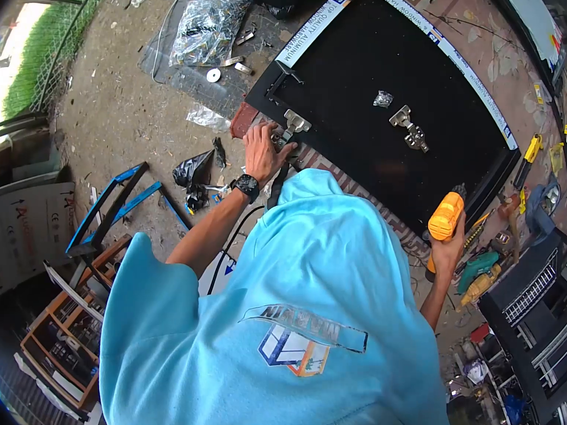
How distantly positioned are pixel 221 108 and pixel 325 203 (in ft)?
1.08

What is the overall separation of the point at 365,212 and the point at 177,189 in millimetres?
1318

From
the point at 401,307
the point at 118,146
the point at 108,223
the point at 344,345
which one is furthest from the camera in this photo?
the point at 118,146

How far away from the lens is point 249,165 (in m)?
0.47

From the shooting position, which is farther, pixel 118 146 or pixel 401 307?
pixel 118 146

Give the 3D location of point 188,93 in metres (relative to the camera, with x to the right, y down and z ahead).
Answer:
(-0.235, -0.288, 0.461)

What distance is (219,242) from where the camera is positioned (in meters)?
0.39

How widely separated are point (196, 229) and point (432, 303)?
45.5cm

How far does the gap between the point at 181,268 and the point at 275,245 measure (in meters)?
0.14

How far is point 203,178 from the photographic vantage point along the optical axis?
4.231ft

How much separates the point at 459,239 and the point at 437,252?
0.06m

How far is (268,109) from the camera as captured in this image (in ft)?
1.48

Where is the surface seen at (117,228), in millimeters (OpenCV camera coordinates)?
(-1351, 134, 1469)

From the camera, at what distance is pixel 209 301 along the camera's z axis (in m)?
0.24

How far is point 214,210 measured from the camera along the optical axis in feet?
1.34

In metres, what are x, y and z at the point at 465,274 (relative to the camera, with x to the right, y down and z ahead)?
(0.626, 0.217, 0.576)

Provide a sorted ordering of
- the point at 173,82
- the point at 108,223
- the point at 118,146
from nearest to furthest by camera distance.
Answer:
1. the point at 173,82
2. the point at 108,223
3. the point at 118,146

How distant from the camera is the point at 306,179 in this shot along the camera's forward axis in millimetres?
463

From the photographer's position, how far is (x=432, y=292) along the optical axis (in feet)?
1.15

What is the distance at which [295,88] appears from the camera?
17.08 inches

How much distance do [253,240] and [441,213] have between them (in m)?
0.34

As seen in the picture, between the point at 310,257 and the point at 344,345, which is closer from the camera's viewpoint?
the point at 344,345

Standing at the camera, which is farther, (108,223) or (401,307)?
(108,223)
